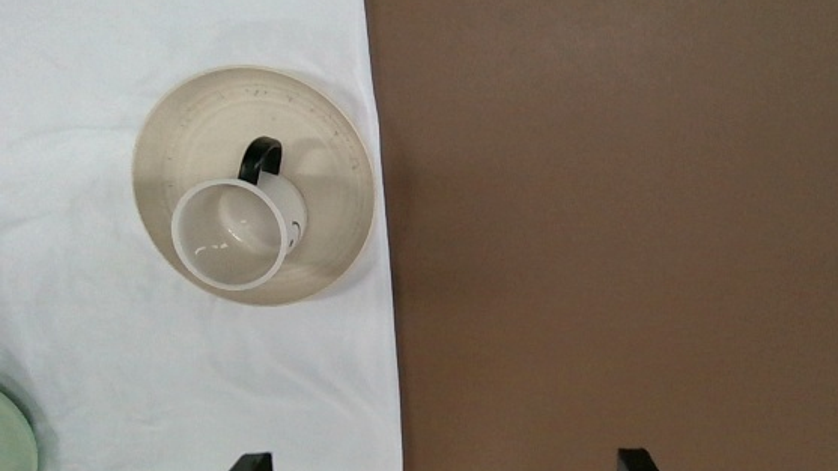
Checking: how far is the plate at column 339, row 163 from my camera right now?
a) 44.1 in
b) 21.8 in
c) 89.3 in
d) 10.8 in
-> b) 21.8 in
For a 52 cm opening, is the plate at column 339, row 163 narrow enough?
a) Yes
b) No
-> a) Yes
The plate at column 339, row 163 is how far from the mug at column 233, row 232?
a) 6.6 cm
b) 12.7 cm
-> b) 12.7 cm
